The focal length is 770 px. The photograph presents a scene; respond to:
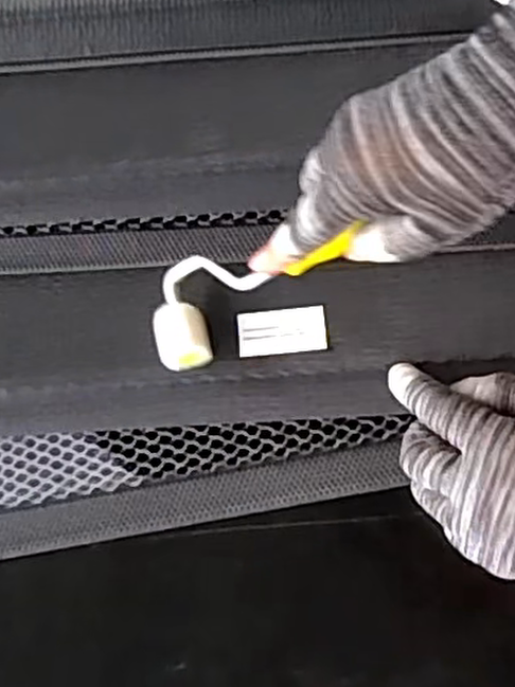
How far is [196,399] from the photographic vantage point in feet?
1.444

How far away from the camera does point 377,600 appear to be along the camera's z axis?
0.420 m

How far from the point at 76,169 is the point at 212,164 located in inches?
3.21

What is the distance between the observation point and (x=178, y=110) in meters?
0.465

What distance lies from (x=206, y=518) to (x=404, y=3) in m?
0.325

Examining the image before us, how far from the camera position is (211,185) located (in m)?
0.453

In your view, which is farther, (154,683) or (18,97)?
(18,97)

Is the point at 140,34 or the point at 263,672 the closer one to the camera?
the point at 263,672

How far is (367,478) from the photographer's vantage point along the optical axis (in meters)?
0.431

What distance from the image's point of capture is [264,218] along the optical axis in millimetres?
453

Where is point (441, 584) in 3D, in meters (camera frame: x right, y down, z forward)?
(0.101, 0.132, 0.416)

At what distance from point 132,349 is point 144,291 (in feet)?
0.117

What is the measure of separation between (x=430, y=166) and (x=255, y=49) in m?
0.204

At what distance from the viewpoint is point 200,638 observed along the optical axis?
0.426 meters

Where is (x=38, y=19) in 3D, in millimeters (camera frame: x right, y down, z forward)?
(-134, -200, 473)

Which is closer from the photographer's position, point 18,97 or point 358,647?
point 358,647

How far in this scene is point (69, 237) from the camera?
46.4cm

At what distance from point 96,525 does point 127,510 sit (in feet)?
0.063

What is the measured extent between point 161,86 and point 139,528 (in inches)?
10.47

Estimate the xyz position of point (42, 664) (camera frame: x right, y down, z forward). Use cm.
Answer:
(-11.8, 17.7, 43.0)

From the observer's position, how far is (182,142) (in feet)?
1.505
